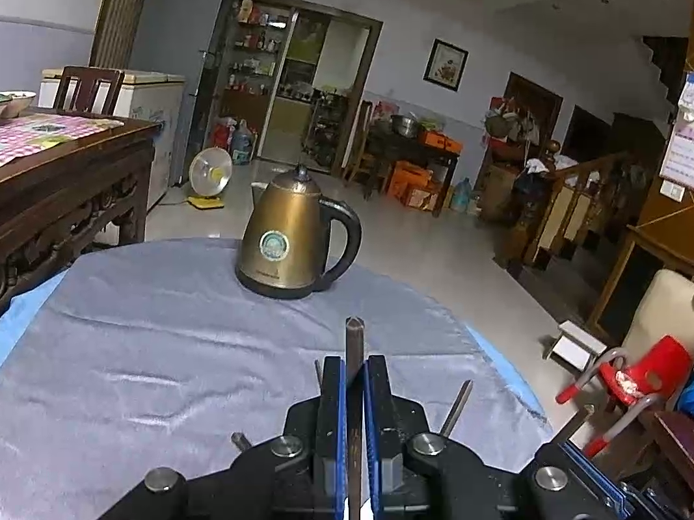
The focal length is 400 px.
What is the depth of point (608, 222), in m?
3.206
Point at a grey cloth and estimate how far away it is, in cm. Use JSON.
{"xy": [166, 358], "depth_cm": 49.6}
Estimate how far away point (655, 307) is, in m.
1.534
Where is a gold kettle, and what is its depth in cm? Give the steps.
Position in the image: (293, 242)
Opposite edges: (287, 299), (313, 180)
Span in the image = sqrt((313 - 287)^2 + (299 - 180)^2) = 122 px
Physical span ≈ 22.3 cm
Distance from the camera = focal length * physical span / span in the image = 400 * 22.3 / 122 = 73.1 cm
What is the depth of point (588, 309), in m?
2.393
